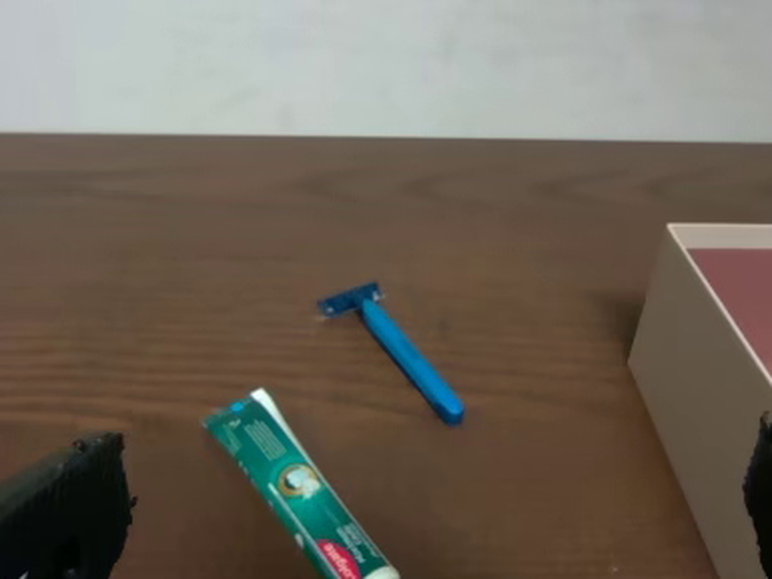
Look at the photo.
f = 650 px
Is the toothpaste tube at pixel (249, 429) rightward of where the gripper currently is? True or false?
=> false
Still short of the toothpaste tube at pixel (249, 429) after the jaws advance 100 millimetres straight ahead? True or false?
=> true
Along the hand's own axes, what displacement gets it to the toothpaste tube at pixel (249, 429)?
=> left by 80 millimetres, down by 140 millimetres, forward by 156 millimetres
